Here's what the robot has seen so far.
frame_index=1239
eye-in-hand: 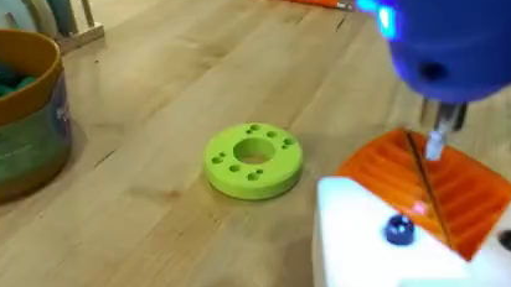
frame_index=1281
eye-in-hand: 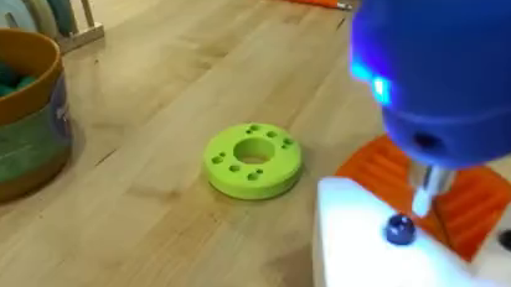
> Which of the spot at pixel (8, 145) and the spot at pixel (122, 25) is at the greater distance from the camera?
the spot at pixel (122, 25)
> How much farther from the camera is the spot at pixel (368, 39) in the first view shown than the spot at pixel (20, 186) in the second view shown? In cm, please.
24.3 cm
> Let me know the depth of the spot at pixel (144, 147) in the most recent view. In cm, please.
44.7 cm
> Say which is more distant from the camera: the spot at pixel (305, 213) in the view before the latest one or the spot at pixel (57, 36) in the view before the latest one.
the spot at pixel (57, 36) in the view before the latest one
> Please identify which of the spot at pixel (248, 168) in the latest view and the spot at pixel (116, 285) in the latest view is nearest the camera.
the spot at pixel (116, 285) in the latest view
